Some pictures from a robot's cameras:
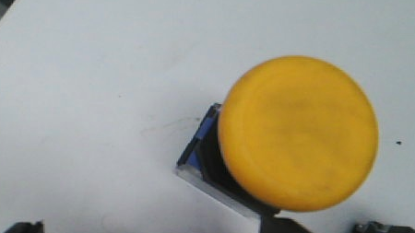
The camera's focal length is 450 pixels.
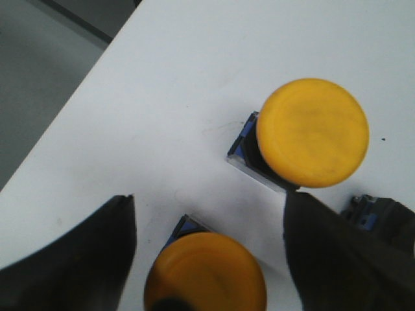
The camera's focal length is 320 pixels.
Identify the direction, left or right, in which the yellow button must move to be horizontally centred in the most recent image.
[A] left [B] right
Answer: [A] left
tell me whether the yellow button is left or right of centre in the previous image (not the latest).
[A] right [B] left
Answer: [A] right
